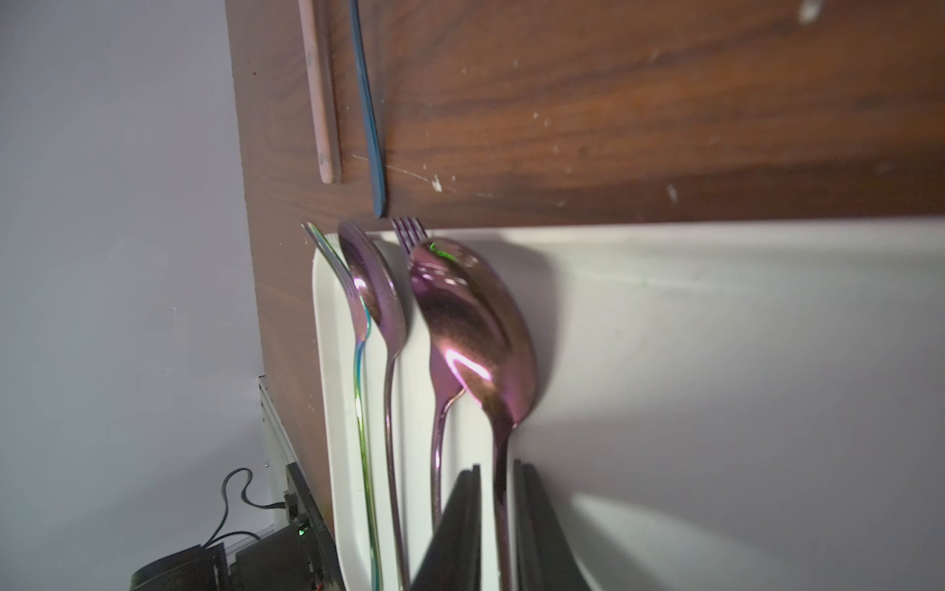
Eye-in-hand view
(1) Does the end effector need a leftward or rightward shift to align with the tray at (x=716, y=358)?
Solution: It's right for the tray at (x=716, y=358).
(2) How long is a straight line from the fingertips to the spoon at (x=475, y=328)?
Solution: 0.045 m from the fingertips.
